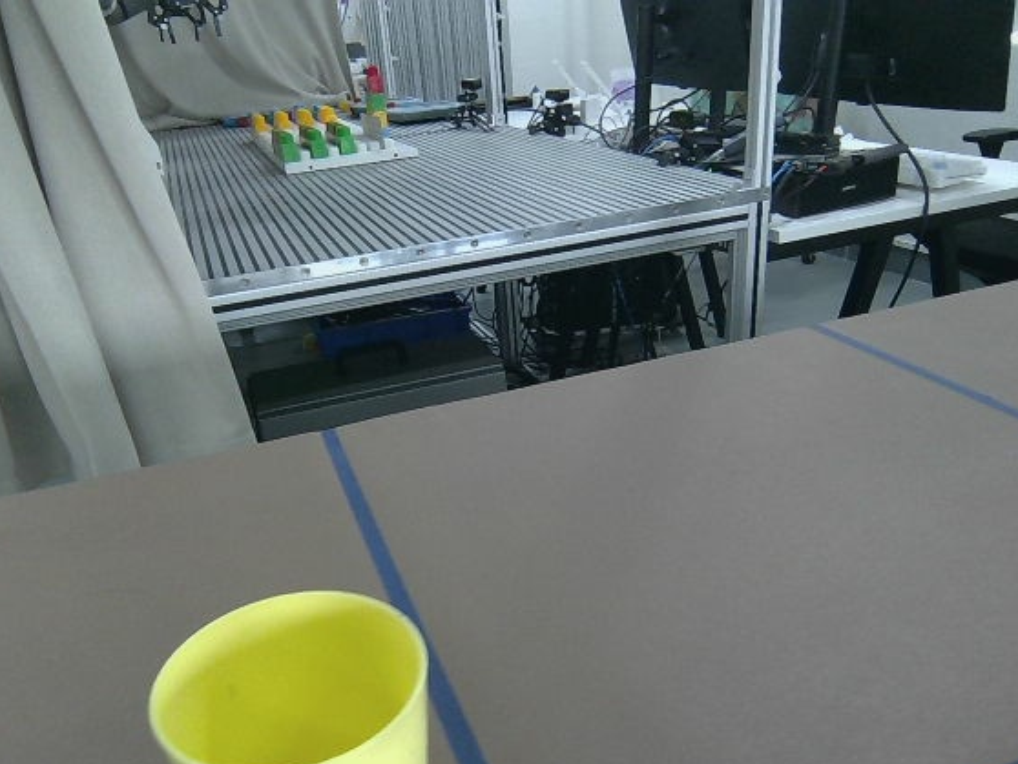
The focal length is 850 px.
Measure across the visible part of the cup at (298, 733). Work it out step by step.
Real span ~ 7.3 cm
Endpoints: (154, 733), (425, 733)
Span in pixels = 425 - 154 = 271 px
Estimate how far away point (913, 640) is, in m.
0.357
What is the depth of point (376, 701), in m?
0.278
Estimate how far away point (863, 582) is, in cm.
39.4
